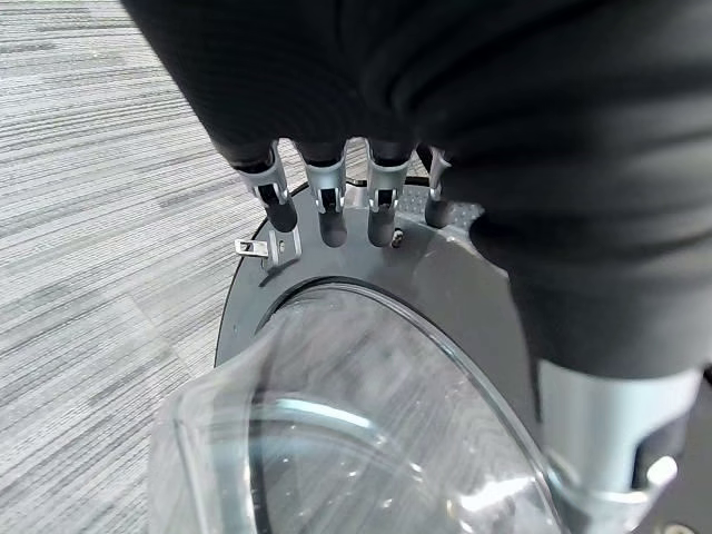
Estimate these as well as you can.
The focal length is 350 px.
Report the depth value at the point at (338, 421). Round it.

17 centimeters.

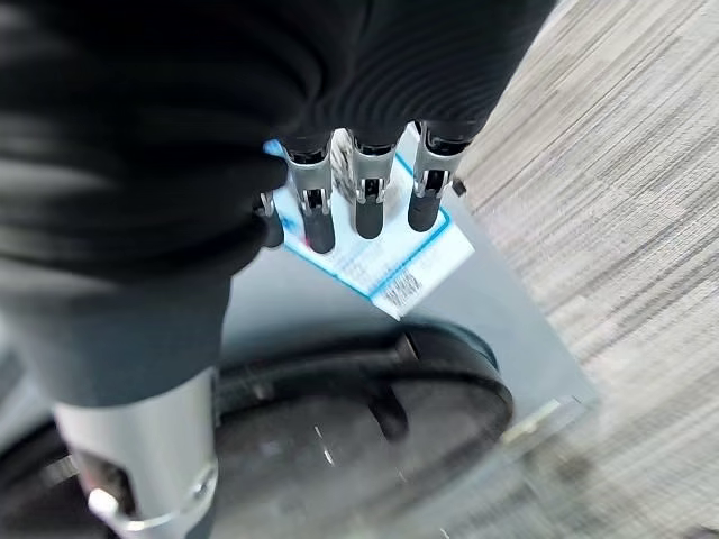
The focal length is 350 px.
Report the depth value at the point at (163, 403). Round it.

7 centimeters.

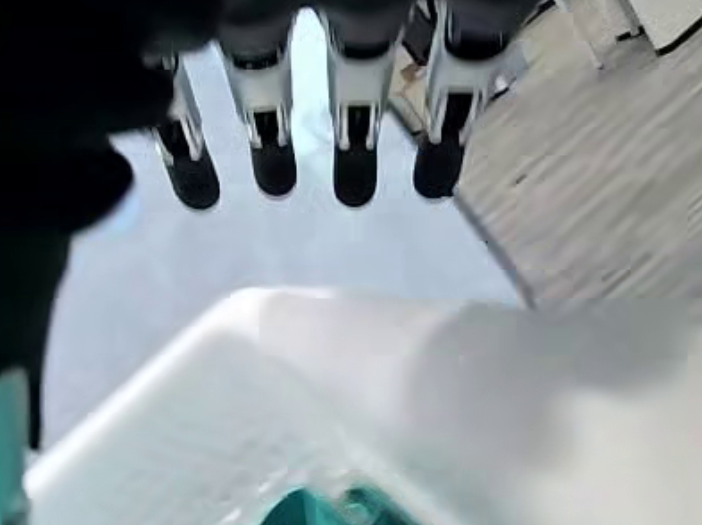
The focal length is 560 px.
Report the depth value at the point at (336, 4). Round it.

8 centimeters.

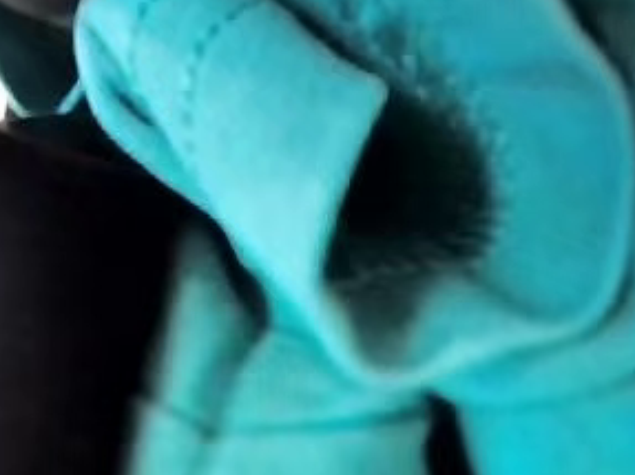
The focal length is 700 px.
Report the depth value at the point at (189, 80). Round it.

6 centimeters.

